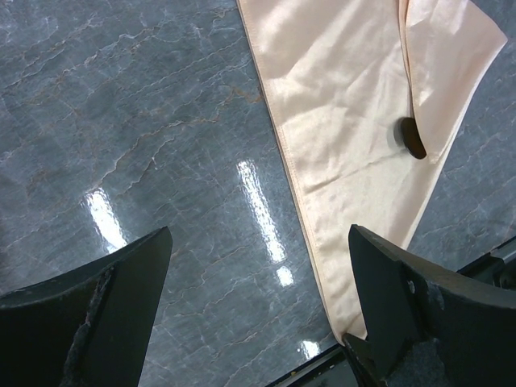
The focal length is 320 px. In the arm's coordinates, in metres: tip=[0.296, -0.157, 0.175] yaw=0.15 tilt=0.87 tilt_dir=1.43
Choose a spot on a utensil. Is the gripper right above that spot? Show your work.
Utensil: pixel (413, 137)
Where the gripper would land: (206, 204)
Gap right in the image ≈ 0.240 m
Gap up in the image ≈ 0.071 m
Image right, in the arm's axes = (cos(yaw), sin(yaw)) = (cos(0.15), sin(0.15)) = (0.989, 0.149)
Image up, in the arm's axes = (-sin(yaw), cos(yaw)) = (-0.149, 0.989)
Move = gap right × image right + gap up × image up = 0.240 × (0.989, 0.149) + 0.071 × (-0.149, 0.989) = (0.227, 0.106) m
Target = tip + move = (0.296, -0.157) + (0.227, 0.106) = (0.523, -0.051) m
Distance to move = √(0.227² + 0.106²) = 0.251 m
Lined up (within 0.02 m)? 0.251 ≥ 0.02, so no
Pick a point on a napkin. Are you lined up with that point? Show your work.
Napkin: pixel (347, 121)
Where the gripper would land: (206, 204)
Gap right in the image ≈ 0.156 m
Gap up in the image ≈ 0.087 m
Image right, in the arm's axes = (cos(yaw), sin(yaw)) = (cos(0.15), sin(0.15)) = (0.989, 0.149)
Image up, in the arm's axes = (-sin(yaw), cos(yaw)) = (-0.149, 0.989)
Move = gap right × image right + gap up × image up = 0.156 × (0.989, 0.149) + 0.087 × (-0.149, 0.989) = (0.141, 0.109) m
Target = tip + move = (0.296, -0.157) + (0.141, 0.109) = (0.437, -0.048) m
Distance to move = √(0.141² + 0.109²) = 0.178 m
Lined up (within 0.02 m)? 0.178 ≥ 0.02, so no
